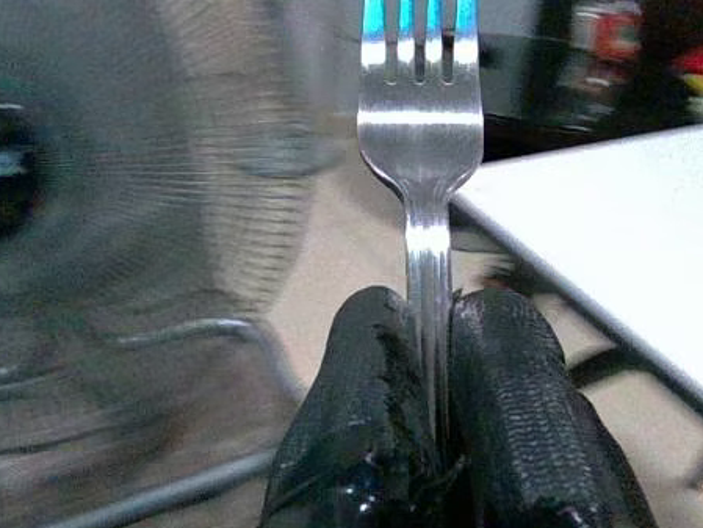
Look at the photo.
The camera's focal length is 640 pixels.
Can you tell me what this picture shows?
Two black gripper fingers hold up a shiny piece of metal cutlery, with a blurry fan-like object on one side and a white surface on the other.

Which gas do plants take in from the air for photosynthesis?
Carbon dioxide

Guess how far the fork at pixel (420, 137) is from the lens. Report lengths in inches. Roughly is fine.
4

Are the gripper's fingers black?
Yes, they are.

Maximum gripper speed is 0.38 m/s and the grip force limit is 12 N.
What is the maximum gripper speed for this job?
0.38 m/s

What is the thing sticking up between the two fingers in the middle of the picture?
It is a metal fork.

